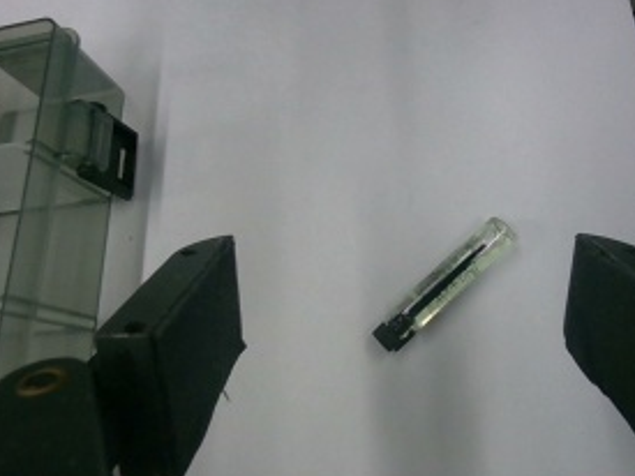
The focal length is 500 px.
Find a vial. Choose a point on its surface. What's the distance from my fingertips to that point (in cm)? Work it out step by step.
Where the fingertips would meet: pixel (407, 264), depth: about 11.4 cm
Vial: pixel (446, 285), depth: about 15.2 cm
Ahead = object depth - fingertip depth = 15.2 - 11.4 = 3.8 cm
Right of the fingertips: about 1.5 cm
Down from the fingertips: about 0.9 cm
Total distance = sqrt(ahead^2 + right^2 + down^2) = sqrt(3.8^2 + 1.5^2 + 0.9^2) = 4.2 cm
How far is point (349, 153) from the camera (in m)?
0.176
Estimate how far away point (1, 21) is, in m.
0.230
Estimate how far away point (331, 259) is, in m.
0.164
